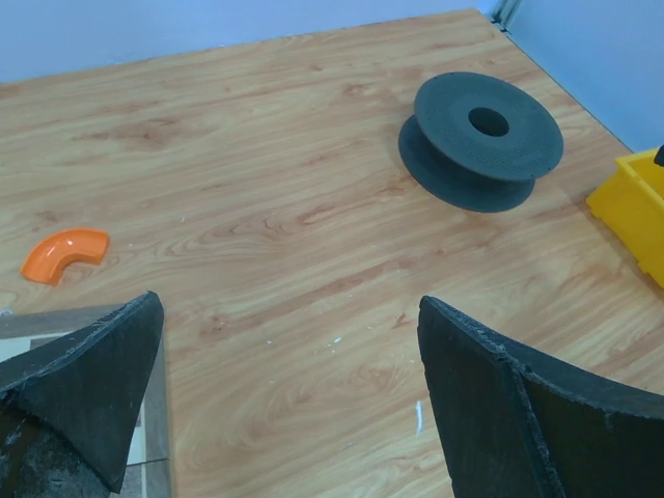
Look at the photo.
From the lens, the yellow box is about 52.0 cm away.
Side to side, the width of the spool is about 17.3 cm.
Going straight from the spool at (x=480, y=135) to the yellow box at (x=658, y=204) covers 21.7 cm.
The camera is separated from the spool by 55.8 cm.
